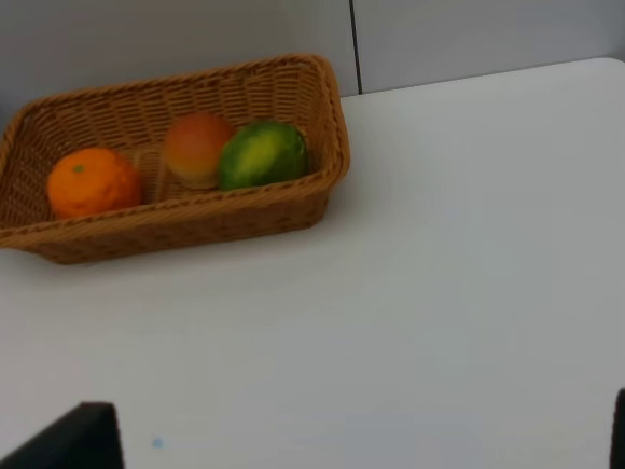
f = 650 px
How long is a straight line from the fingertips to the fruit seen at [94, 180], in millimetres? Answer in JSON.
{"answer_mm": 445}
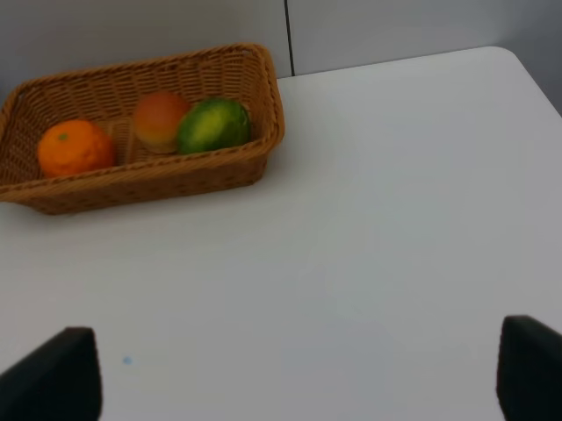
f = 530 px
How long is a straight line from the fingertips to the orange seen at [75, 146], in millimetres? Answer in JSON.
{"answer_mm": 444}
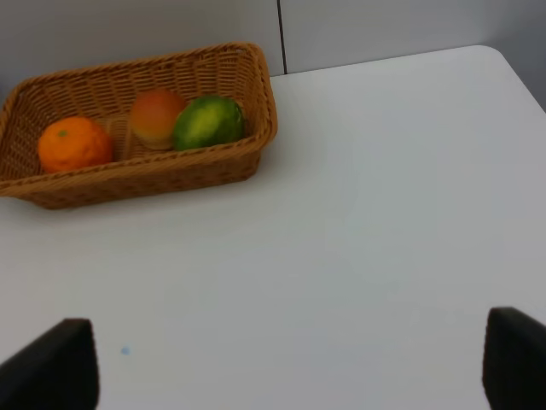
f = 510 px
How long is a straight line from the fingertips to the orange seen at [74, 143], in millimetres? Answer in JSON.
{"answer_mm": 444}
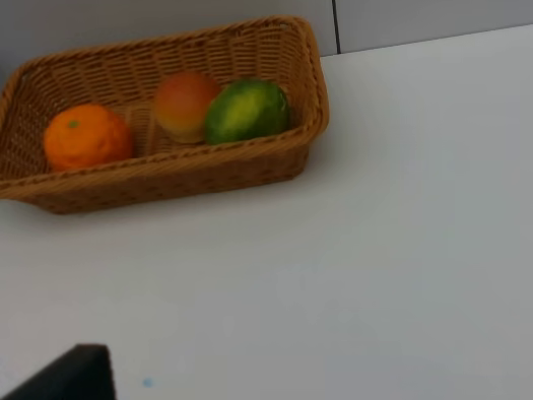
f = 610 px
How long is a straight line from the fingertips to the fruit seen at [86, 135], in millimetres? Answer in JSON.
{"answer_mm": 444}
